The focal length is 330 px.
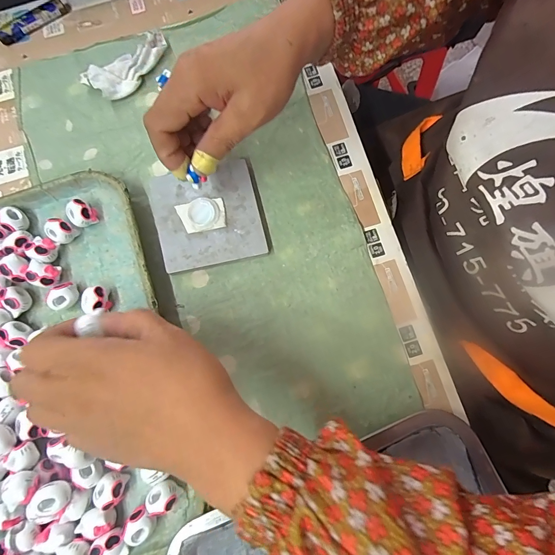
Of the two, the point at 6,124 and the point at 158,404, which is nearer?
the point at 158,404

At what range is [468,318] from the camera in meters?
0.310

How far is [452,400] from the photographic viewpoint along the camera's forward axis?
0.947 feet

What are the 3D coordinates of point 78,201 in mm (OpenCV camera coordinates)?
(-184, -70, 309)

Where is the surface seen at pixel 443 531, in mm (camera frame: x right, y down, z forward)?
(74, 113, 148)

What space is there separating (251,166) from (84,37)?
246mm

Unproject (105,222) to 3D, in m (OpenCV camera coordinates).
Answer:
(-0.167, -0.053, 0.325)

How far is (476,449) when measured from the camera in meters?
0.261

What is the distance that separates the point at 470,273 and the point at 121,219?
31.8 centimetres

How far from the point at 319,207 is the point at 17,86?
0.347m

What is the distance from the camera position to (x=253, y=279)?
1.035ft

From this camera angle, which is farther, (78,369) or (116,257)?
(116,257)

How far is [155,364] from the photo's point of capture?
0.195m

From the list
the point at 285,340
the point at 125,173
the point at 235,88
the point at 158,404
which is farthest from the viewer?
the point at 125,173

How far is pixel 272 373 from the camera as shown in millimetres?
300

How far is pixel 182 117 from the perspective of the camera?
0.240 metres

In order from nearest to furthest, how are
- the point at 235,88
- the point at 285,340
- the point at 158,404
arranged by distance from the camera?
the point at 158,404
the point at 235,88
the point at 285,340

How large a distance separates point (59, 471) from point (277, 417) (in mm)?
181

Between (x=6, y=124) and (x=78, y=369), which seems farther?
(x=6, y=124)

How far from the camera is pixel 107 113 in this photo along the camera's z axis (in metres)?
0.350

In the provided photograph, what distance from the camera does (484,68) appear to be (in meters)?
0.212

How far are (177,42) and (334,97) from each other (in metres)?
0.185

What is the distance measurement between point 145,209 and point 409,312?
0.893ft
